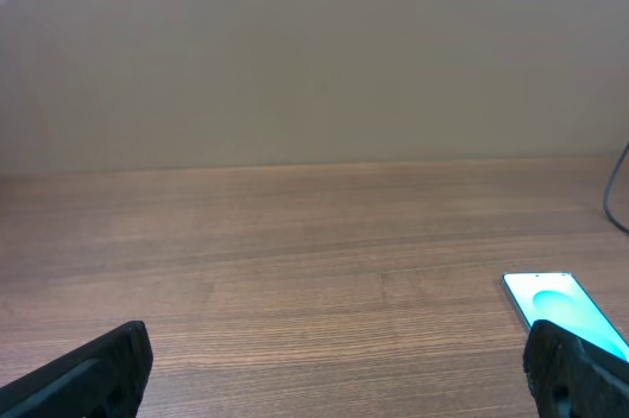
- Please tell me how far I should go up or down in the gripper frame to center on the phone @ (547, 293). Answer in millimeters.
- down 159mm
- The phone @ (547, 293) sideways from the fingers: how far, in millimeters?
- right 193mm
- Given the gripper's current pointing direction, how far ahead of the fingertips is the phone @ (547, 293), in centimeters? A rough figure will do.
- 21cm
